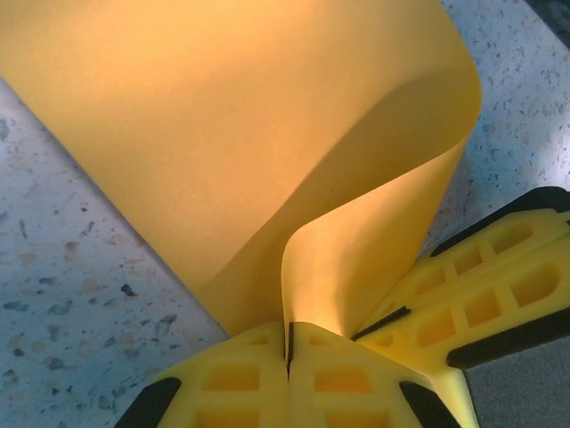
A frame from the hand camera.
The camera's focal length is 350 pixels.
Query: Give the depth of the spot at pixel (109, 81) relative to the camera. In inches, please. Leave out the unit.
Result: 2.7
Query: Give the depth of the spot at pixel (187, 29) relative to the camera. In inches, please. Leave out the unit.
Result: 2.9
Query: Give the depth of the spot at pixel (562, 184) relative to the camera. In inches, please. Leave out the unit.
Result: 5.7
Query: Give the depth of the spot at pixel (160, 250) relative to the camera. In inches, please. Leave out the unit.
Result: 3.1
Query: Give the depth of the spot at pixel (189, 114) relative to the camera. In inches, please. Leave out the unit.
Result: 3.0
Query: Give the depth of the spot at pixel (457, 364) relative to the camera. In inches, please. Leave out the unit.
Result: 2.7
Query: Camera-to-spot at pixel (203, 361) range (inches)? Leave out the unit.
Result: 2.7
